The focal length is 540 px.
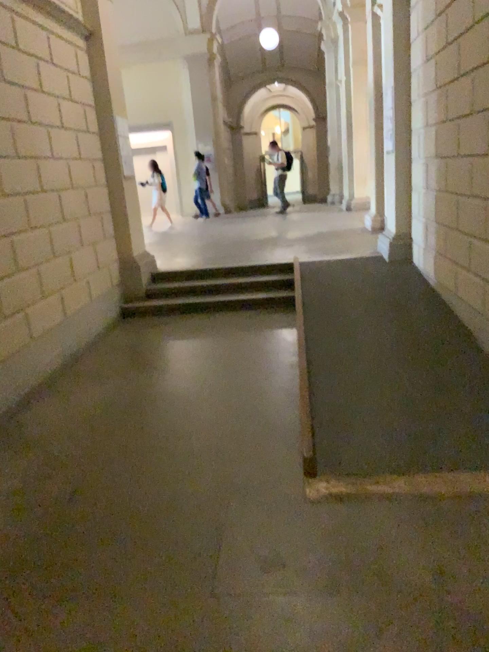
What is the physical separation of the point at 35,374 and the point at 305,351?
2.09m

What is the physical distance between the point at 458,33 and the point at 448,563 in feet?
11.8

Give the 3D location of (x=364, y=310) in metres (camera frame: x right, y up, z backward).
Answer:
(1.06, 0.07, -4.77)

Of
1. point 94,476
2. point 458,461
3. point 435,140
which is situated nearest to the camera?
point 458,461

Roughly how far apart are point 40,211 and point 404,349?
3.11 meters

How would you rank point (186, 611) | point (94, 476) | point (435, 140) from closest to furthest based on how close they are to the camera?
point (186, 611) → point (94, 476) → point (435, 140)

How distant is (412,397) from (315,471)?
3.07 feet

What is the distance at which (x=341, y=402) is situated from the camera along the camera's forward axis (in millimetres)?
3330

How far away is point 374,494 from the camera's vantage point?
251 centimetres

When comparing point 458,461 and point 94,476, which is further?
point 94,476

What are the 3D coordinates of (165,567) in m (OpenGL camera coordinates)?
(-0.31, -0.99, -2.17)

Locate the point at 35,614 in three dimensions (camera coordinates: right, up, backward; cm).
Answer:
(-76, -108, -200)

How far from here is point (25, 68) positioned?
14.4 feet

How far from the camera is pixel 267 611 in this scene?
192 centimetres

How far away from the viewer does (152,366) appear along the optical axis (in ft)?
14.9

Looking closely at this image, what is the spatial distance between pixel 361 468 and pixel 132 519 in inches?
44.5

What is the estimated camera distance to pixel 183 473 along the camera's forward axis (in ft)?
9.37

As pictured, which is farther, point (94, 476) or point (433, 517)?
point (94, 476)

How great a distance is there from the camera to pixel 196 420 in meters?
3.47

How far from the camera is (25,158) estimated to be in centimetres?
428

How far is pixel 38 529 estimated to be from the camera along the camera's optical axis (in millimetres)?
2502

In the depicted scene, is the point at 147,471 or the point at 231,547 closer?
the point at 231,547

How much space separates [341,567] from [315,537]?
0.66ft
